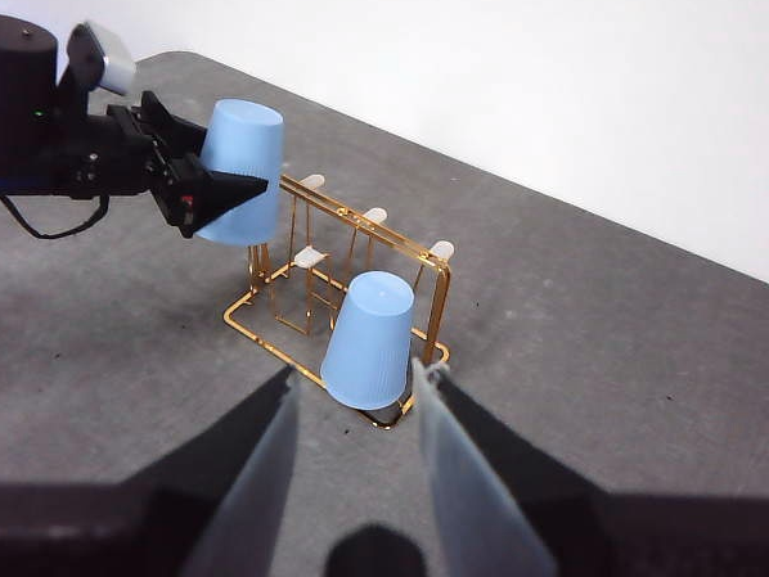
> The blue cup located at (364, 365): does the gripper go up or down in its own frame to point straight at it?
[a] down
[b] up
[a]
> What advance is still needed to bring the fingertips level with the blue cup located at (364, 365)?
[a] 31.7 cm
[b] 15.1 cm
[a]
